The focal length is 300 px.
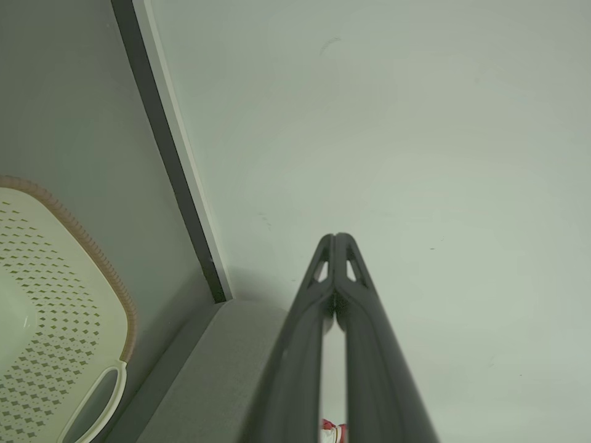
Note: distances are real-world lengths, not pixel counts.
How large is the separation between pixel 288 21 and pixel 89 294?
19.69 inches

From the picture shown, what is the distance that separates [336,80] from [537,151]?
376 millimetres

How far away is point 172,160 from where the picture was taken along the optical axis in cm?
69.6

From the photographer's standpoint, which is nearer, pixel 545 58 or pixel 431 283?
pixel 545 58

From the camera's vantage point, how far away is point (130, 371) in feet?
2.02

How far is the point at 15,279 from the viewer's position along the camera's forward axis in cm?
42.4

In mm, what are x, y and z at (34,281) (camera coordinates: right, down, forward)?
(-357, 83, 432)

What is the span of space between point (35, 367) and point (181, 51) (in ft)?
1.73

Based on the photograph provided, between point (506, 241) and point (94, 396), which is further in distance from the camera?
point (506, 241)

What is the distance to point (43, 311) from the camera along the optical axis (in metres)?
0.44

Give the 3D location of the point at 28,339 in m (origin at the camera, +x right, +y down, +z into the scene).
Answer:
(-0.368, 0.164, 0.427)

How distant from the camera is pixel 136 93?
0.61 metres

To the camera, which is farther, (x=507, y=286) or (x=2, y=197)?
(x=507, y=286)

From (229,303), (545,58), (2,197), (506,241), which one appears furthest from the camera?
(229,303)

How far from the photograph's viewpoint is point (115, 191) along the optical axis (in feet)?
1.93

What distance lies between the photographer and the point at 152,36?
53.2 cm

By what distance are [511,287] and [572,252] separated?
0.13 m

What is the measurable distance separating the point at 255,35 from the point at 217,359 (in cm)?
59.4

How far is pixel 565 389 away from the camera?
0.65 meters

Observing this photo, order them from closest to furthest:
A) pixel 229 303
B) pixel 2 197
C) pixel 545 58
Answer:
pixel 2 197 → pixel 545 58 → pixel 229 303

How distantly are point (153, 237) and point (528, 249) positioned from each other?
2.601 ft

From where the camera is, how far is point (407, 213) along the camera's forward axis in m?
0.61

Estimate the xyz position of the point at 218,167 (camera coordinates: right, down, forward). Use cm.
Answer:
(-16.7, -12.0, 68.9)
